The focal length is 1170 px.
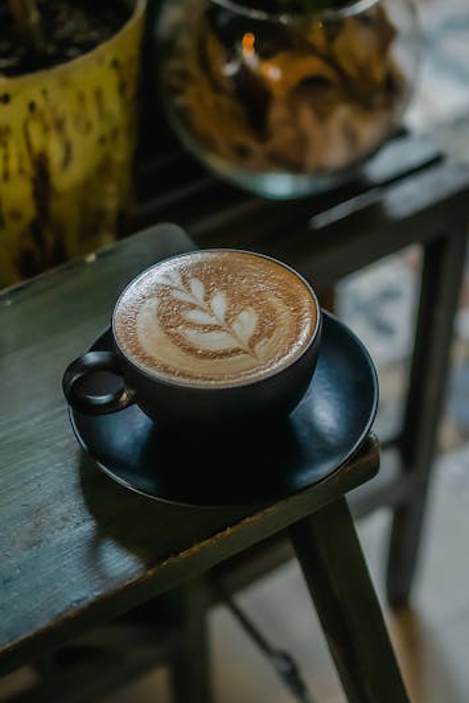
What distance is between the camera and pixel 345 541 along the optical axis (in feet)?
2.16

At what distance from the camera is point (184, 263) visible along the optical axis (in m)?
0.64

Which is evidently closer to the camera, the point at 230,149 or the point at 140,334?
the point at 140,334

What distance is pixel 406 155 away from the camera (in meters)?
1.04

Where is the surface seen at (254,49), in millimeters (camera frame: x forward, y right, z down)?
(873, 15, -227)

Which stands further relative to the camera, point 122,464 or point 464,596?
point 464,596

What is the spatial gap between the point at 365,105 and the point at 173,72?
16 centimetres

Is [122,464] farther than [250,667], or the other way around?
[250,667]

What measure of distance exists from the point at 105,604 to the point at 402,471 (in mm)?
753

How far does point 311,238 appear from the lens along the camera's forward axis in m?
0.98

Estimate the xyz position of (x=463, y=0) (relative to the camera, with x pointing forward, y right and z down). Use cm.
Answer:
(237, 47, -72)

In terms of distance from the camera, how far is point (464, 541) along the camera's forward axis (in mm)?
1519

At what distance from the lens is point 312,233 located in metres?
0.98

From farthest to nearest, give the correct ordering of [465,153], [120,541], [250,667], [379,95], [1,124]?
1. [465,153]
2. [250,667]
3. [379,95]
4. [1,124]
5. [120,541]

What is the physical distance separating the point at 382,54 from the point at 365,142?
0.23 ft

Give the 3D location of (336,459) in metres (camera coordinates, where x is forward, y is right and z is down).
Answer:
(0.60, 0.05, 0.05)

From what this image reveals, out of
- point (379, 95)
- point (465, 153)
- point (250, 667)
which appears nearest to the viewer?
point (379, 95)

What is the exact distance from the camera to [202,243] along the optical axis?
3.16ft

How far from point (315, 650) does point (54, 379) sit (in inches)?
33.4

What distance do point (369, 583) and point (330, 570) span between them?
0.09 ft

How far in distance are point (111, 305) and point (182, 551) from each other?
19cm

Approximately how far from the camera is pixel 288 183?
0.94 metres

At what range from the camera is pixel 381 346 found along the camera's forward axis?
1764mm
